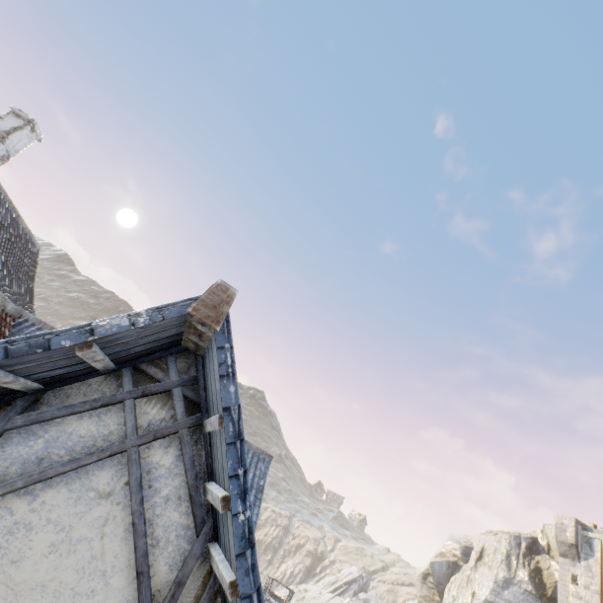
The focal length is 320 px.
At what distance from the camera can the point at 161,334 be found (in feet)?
7.22

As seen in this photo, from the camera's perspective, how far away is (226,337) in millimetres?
2071

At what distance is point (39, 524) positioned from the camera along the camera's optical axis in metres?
2.01

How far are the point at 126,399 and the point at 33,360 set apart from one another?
819 millimetres

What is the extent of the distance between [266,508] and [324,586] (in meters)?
25.6

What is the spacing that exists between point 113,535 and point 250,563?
109 cm

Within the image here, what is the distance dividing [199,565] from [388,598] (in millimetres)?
67319

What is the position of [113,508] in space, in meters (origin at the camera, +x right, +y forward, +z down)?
(-1.32, 2.17, 1.46)

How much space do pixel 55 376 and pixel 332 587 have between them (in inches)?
2283

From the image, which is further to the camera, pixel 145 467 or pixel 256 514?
pixel 256 514

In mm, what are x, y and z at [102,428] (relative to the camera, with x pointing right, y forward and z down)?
(-1486, 2320, 958)

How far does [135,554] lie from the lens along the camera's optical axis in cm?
210

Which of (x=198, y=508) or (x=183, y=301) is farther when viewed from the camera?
(x=198, y=508)

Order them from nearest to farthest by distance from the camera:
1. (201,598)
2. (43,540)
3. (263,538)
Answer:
(43,540), (201,598), (263,538)

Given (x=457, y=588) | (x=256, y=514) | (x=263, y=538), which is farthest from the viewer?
(x=263, y=538)

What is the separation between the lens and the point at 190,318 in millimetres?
2082

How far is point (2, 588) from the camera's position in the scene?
1.84m

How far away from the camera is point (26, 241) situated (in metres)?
14.0

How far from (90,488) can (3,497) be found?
48 centimetres

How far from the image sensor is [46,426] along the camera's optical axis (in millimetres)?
2206

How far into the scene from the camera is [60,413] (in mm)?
2234

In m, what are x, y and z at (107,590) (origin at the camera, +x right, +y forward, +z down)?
(-1.27, 2.01, 1.89)

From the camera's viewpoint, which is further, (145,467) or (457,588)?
(457,588)
